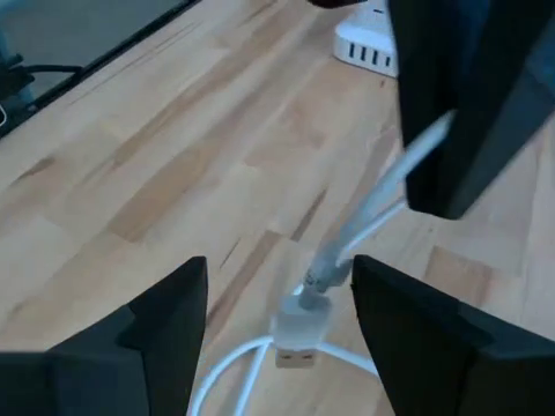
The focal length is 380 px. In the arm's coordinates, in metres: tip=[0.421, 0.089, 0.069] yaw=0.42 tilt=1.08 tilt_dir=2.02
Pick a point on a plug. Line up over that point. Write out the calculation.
Plug: pixel (300, 325)
Going straight down, the gripper lands at: (281, 367)
Gap right in the picture: about 0.004 m
Gap up in the picture: about -0.014 m (as if seen from straight overhead; perspective puts the point's pixel above the landing spot)
Picture right, in the arm's axes = (cos(yaw), sin(yaw)) = (cos(0.42), sin(0.42)) = (0.913, 0.408)
Picture up, in the arm's axes = (-sin(yaw), cos(yaw)) = (-0.408, 0.913)
Move = gap right * picture right + gap up * picture up = 0.004 * (0.913, 0.408) + (-0.014) * (-0.408, 0.913) = (0.009, -0.011) m
New position = tip + move = (0.421, 0.089) + (0.009, -0.011) = (0.430, 0.078) m
Length of the move = sqrt(0.009^2 + (-0.011)^2) = 0.014 m
Already lined up (within 0.02 m)? 0.014 < 0.02, so yes
